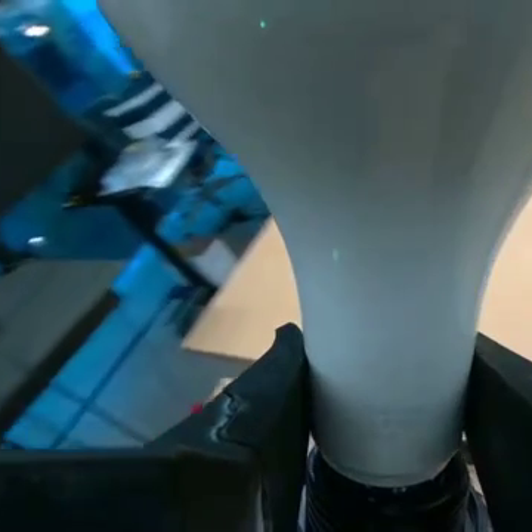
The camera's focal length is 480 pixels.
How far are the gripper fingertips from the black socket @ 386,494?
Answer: Something like 30 mm.
